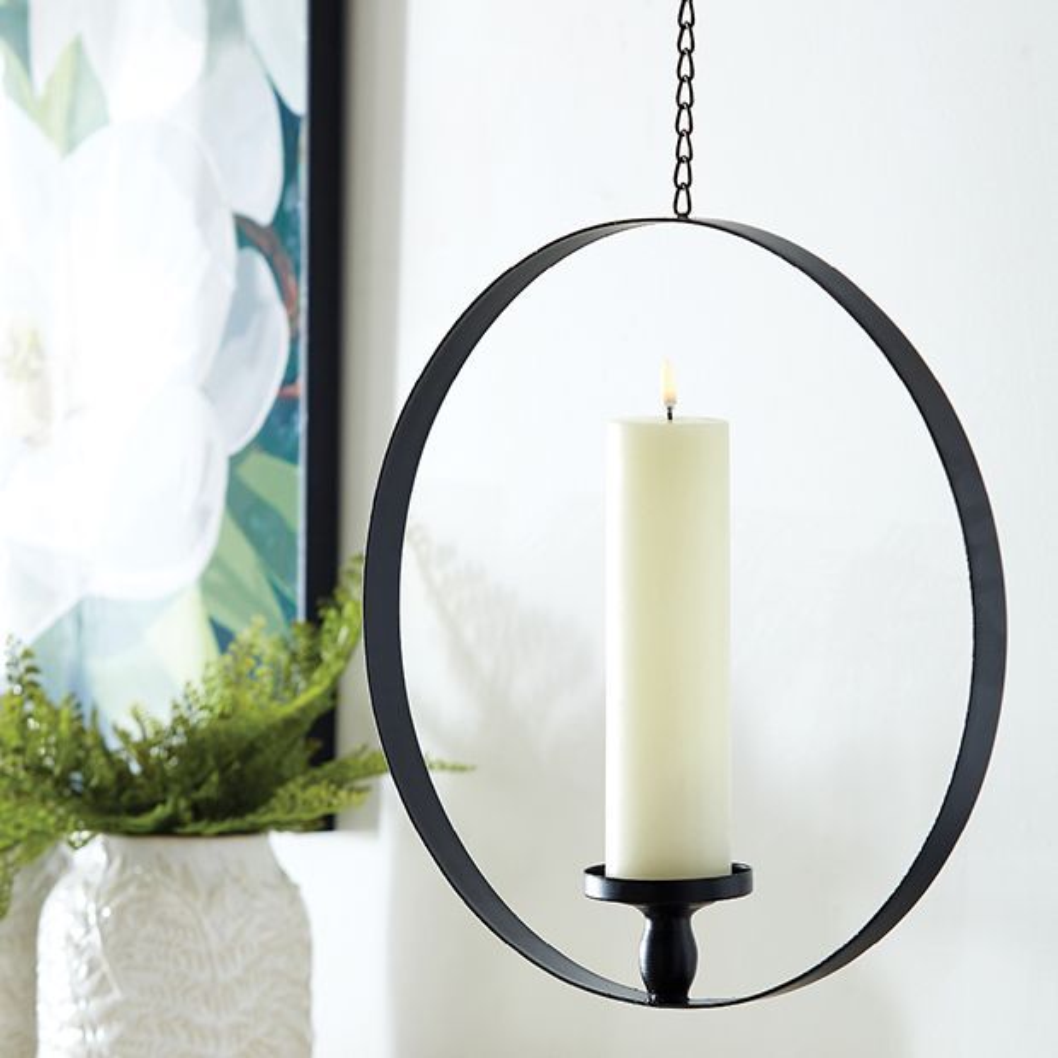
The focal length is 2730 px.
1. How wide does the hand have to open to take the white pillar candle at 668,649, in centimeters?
5.3 centimeters.
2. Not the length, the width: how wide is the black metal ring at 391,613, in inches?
13.6 inches.
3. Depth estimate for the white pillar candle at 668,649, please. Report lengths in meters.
1.169 meters.
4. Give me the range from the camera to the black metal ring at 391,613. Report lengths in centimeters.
127.1 centimeters.
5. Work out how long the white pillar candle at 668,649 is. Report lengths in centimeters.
20.8 centimeters.
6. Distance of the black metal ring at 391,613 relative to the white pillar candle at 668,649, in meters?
0.161 meters.
